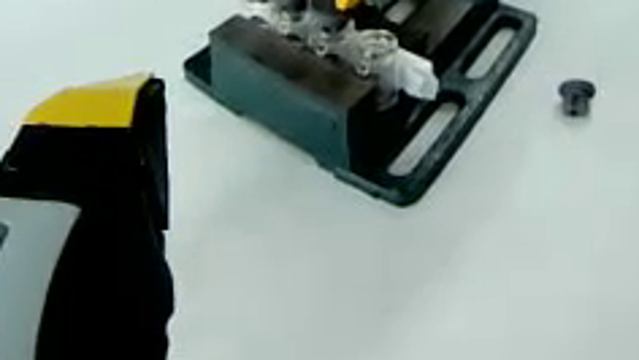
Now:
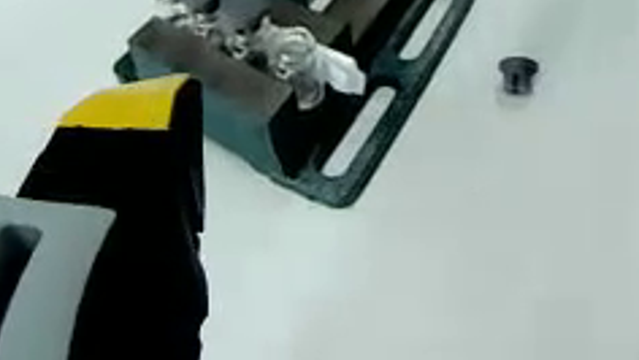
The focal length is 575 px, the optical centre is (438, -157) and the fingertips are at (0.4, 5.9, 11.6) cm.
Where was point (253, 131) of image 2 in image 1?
[326, 125]
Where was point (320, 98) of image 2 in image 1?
[394, 101]
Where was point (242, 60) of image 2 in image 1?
[324, 57]
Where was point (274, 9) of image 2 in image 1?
[357, 14]
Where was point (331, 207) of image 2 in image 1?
[395, 205]
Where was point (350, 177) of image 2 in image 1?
[414, 178]
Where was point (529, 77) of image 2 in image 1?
[587, 99]
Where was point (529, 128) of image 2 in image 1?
[584, 146]
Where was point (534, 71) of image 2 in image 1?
[592, 95]
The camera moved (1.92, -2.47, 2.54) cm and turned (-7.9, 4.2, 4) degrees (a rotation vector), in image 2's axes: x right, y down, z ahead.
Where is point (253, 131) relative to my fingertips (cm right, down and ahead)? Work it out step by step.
In image 1: (326, 125)
Lens distortion: too large to triangulate
Depth ≈ 19.2 cm
Right of the camera ≈ -7.1 cm
Down from the camera ≈ 11.1 cm
From the fingertips = (right, down, depth) - fingertips = (-7.1, 11.1, 19.2) - (0.4, 5.9, 11.6) = (-7.5, 5.2, 7.6) cm
Is that point where the fingertips would close? no
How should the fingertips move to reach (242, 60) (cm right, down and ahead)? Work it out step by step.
In image 1: (324, 57)
Lens distortion: too large to triangulate
Depth ≈ 21.0 cm
Right of the camera ≈ -7.9 cm
Down from the camera ≈ 8.8 cm
From the fingertips = (right, down, depth) - fingertips = (-7.9, 8.8, 21.0) - (0.4, 5.9, 11.6) = (-8.3, 2.9, 9.4) cm
Is that point where the fingertips would close? no
